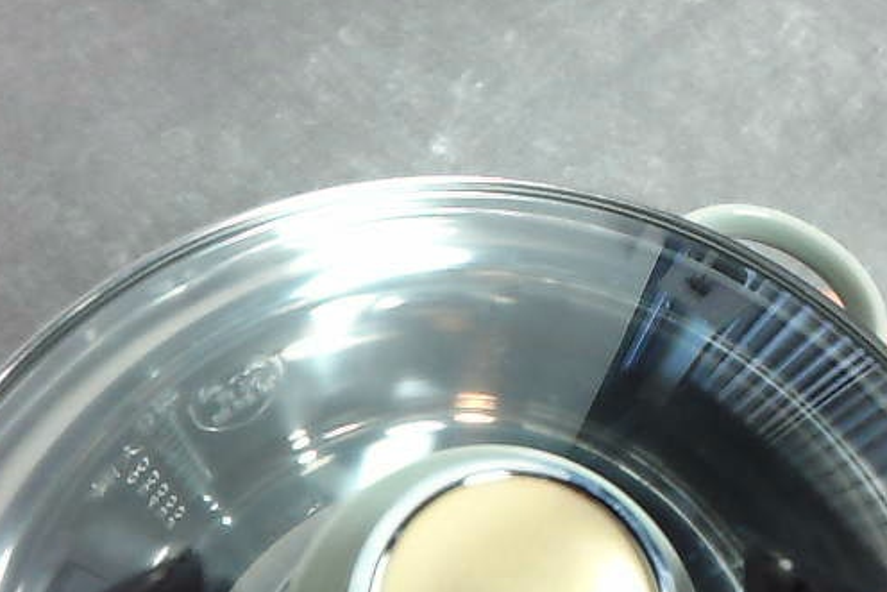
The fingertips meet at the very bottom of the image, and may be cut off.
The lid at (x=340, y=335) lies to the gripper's left.
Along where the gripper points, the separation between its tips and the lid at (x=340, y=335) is 3.8 in.
